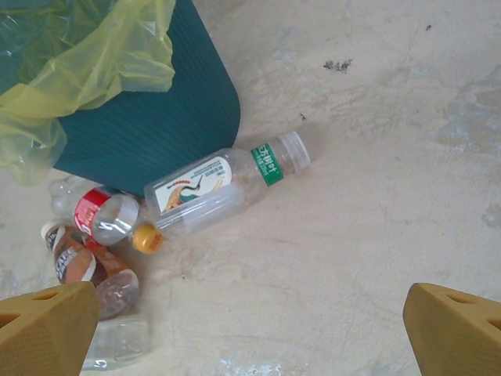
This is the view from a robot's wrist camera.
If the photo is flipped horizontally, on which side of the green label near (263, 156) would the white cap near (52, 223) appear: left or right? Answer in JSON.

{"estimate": "right"}

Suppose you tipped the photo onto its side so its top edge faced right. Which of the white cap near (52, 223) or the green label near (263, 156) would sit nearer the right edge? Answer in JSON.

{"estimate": "the green label"}

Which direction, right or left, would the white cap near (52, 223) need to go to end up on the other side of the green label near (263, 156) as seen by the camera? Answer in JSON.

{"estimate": "right"}

